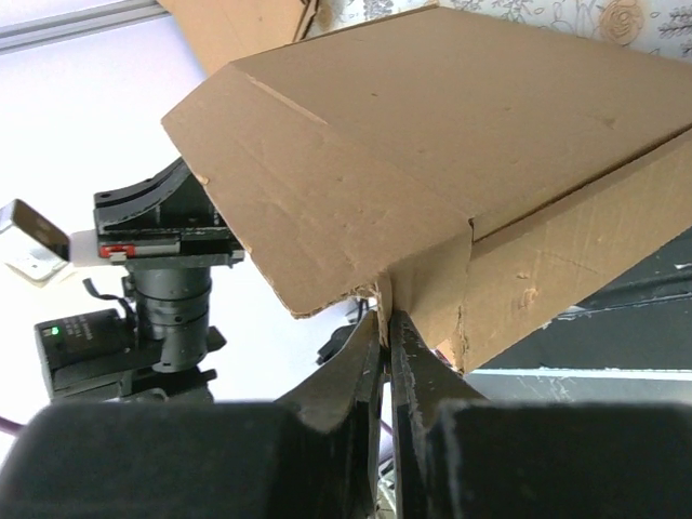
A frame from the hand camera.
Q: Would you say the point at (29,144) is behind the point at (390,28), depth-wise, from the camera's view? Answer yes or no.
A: Yes
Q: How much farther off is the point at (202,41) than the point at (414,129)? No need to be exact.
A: Approximately 70 cm
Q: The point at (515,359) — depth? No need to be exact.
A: Approximately 51 cm
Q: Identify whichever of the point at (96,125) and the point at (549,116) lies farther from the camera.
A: The point at (96,125)
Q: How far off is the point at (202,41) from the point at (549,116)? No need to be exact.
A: Approximately 86 cm
